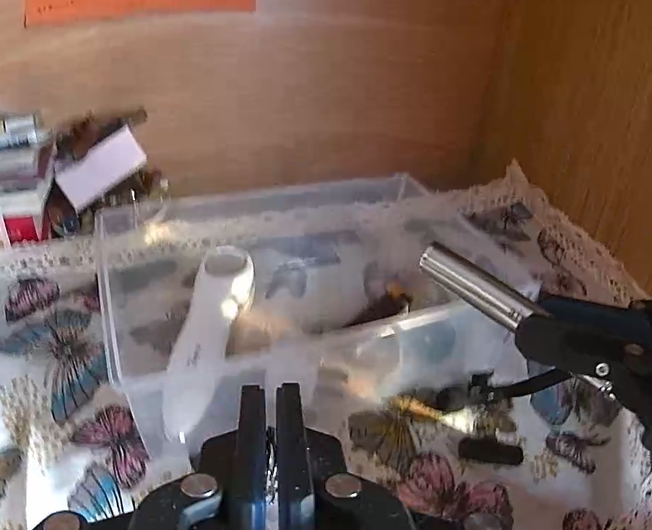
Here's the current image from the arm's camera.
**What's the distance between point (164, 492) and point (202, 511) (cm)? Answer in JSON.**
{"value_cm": 0.8}

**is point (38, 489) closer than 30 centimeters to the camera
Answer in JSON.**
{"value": true}

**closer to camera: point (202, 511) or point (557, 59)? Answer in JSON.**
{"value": "point (202, 511)"}

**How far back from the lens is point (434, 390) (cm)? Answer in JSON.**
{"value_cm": 27.4}

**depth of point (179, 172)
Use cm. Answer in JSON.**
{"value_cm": 41.5}

